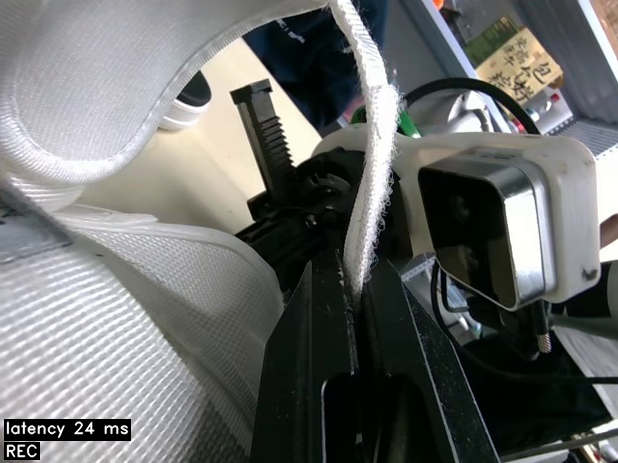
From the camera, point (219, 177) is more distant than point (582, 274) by 170 mm.
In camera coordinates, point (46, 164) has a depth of 88 mm.
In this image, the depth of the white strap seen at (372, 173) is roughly 78 mm.
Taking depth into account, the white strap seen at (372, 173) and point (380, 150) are 5 mm apart.
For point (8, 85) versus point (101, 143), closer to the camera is point (8, 85).
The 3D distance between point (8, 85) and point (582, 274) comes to 142 mm.
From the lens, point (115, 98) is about 94 mm away.
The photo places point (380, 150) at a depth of 79 mm.
